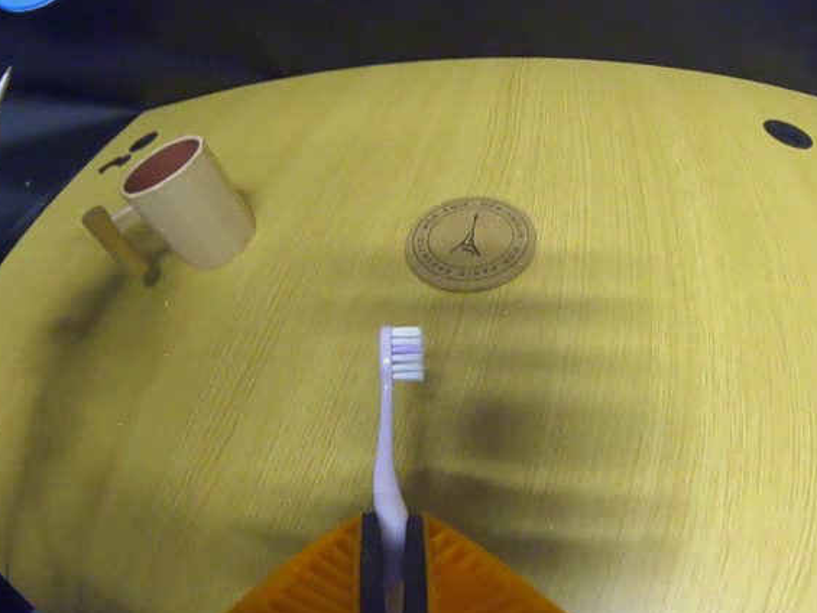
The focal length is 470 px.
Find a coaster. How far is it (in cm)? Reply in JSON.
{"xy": [470, 243], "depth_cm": 32.1}
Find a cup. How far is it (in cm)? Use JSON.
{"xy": [187, 201], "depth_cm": 32.7}
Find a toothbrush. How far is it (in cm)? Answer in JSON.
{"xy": [386, 480], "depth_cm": 14.9}
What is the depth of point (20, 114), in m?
0.617
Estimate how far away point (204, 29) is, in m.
0.492
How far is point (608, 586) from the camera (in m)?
0.170
